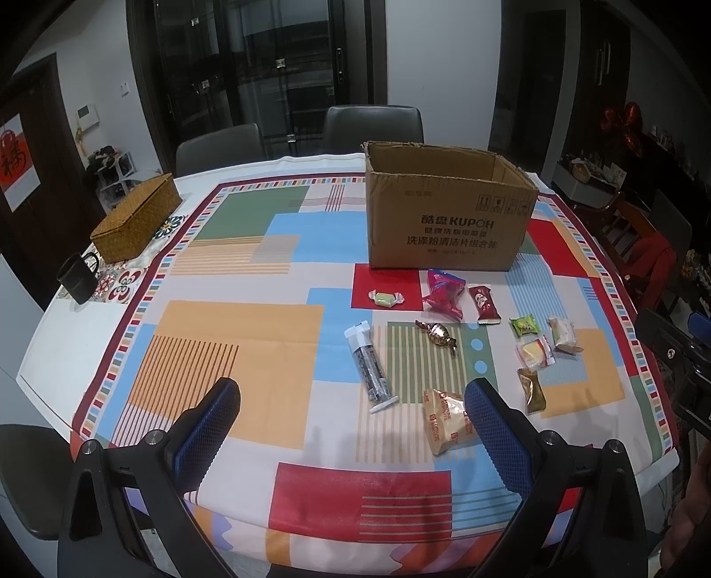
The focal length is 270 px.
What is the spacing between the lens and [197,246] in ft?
1.555

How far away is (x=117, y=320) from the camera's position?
36.4 centimetres

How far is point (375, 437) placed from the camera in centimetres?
25.2

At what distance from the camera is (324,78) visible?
7.691 feet

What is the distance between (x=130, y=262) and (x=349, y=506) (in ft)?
2.099

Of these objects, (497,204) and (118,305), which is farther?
(118,305)

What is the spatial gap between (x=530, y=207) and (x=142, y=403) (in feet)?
1.916

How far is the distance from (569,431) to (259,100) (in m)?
1.885

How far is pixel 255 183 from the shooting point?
0.636 meters

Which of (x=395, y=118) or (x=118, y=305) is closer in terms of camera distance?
(x=118, y=305)

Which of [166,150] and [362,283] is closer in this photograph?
[362,283]

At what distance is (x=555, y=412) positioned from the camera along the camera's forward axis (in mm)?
243

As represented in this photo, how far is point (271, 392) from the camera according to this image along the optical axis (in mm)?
287

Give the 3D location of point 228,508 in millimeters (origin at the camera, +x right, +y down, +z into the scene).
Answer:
(-125, 208, 196)

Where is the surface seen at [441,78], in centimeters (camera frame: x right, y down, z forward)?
(44.7, -113.1, 97.8)

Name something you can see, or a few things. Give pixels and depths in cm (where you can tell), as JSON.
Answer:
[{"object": "dark red bar", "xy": [484, 305], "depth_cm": 32.9}, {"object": "gold pouch", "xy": [532, 390], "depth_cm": 25.7}, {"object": "grey-white stick pack", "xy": [371, 366], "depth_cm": 28.6}, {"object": "pink bag", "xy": [444, 293], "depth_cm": 32.7}, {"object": "black mug", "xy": [78, 277]}, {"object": "tan cookie bag", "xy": [446, 420], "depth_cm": 23.1}]

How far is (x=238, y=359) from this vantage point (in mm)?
316

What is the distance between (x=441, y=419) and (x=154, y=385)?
0.359 m
